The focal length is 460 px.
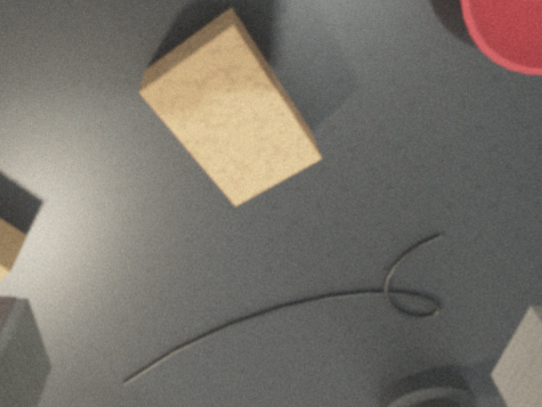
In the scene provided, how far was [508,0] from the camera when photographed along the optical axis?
0.253m

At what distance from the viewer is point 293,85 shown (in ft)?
0.889

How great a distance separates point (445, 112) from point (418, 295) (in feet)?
0.529

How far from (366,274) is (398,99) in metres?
0.147

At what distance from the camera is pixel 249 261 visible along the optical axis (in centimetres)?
35.2

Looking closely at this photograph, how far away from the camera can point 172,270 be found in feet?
1.145

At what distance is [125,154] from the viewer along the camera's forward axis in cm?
28.4

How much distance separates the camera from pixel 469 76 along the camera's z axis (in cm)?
28.2

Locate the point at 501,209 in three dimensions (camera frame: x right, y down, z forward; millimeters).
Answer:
(159, 4, 347)

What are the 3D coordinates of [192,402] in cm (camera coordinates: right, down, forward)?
(-8.1, 20.2, 46.2)

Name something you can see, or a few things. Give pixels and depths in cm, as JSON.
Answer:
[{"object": "box", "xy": [229, 109], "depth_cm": 24.1}]

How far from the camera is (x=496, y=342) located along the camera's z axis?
1.460 ft

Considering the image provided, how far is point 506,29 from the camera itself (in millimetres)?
252
